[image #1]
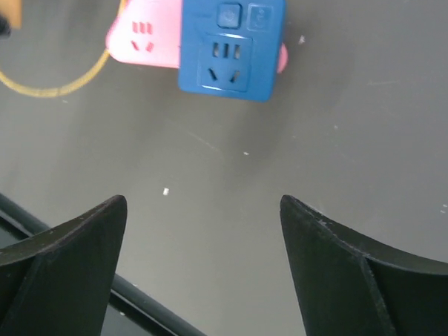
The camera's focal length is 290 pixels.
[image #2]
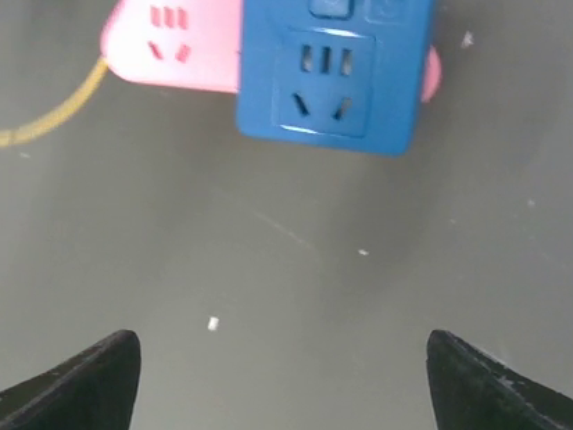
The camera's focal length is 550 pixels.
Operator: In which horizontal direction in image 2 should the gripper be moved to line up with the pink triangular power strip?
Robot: left
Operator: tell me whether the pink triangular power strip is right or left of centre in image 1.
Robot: left
